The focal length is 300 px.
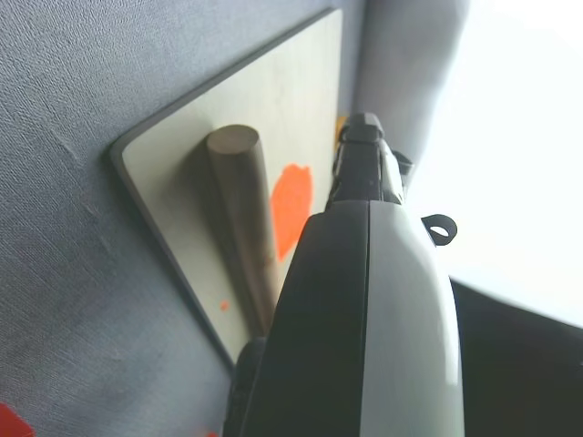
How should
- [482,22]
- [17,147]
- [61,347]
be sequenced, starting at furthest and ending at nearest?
[482,22] → [61,347] → [17,147]

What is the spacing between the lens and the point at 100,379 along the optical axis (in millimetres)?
133

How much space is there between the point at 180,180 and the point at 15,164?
59 mm

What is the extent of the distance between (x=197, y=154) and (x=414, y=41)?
262 millimetres

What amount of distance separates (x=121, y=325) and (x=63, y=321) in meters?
0.029

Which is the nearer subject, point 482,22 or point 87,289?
point 87,289

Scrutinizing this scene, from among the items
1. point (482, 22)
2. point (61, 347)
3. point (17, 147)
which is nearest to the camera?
point (17, 147)

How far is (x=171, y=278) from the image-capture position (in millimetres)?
156

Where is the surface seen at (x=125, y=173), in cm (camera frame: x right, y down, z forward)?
(-6.9, -2.2, 11.1)

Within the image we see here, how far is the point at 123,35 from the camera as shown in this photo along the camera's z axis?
0.319 feet

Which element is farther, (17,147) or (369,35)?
(369,35)

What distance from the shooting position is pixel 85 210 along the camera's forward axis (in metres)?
0.103

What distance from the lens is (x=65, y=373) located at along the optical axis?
11.5 cm

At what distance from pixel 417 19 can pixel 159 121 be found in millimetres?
277

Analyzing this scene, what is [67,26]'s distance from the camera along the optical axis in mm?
82

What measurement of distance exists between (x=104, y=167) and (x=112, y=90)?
0.026m

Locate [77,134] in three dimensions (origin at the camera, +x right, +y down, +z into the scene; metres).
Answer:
(-0.074, -0.031, 0.094)

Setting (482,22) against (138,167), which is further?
(482,22)

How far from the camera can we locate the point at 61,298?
10.5 centimetres

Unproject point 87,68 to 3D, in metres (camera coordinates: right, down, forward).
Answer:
(-0.069, -0.050, 0.091)

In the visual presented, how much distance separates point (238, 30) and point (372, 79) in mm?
208

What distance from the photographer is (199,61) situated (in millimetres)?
130

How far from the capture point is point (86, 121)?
0.095 meters
